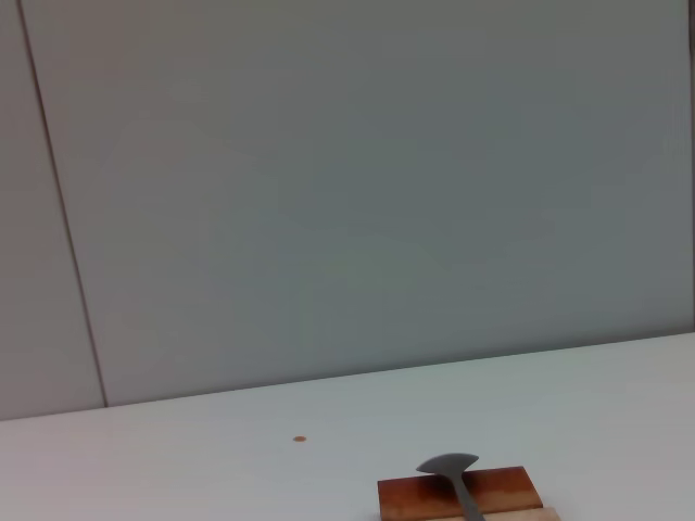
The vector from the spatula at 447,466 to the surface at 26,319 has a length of 29 centimeters.
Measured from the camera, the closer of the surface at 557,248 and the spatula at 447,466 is the spatula at 447,466.
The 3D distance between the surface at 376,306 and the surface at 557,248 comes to 13 centimeters.
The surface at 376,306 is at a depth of 44 centimeters.
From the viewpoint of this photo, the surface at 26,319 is 43 centimeters away.
